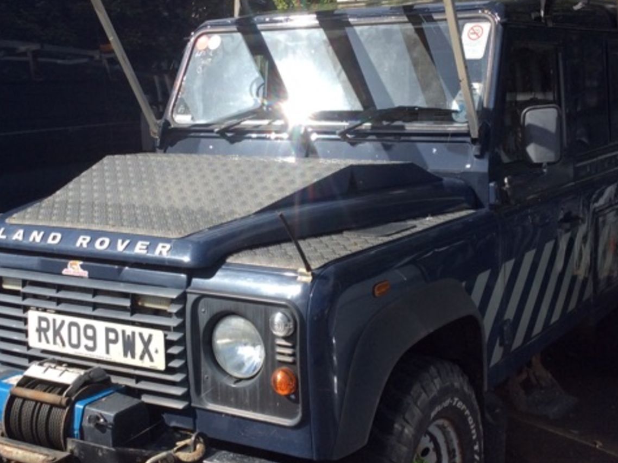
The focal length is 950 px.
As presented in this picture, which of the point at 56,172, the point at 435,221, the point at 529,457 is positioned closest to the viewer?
the point at 435,221

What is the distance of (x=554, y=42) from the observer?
14.9 feet

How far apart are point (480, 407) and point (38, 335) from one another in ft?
5.65

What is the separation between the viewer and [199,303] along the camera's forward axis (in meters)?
2.99

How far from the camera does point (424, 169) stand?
4.07 meters

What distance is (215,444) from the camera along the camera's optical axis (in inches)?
122

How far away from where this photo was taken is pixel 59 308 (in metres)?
3.29

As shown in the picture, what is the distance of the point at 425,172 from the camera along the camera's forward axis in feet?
13.2

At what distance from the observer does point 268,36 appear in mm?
4664

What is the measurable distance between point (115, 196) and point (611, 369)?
3627 mm

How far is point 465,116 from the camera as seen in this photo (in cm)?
404

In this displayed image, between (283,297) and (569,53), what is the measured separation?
8.30 feet

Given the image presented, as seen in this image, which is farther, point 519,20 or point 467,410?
point 519,20

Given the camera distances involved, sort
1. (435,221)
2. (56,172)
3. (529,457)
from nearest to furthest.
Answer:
(435,221)
(529,457)
(56,172)

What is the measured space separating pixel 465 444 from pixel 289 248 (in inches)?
40.9

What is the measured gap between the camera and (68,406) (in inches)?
119

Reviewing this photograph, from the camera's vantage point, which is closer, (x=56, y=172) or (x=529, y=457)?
(x=529, y=457)

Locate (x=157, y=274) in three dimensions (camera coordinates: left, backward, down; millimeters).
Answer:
(492, -3077, 141)

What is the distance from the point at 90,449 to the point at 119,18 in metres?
4.22

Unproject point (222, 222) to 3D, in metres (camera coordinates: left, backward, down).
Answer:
(0.30, -3.28, -0.03)

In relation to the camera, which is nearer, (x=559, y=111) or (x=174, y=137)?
(x=559, y=111)

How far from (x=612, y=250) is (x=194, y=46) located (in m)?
2.52

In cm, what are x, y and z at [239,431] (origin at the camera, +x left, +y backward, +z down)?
(22, -298, 63)
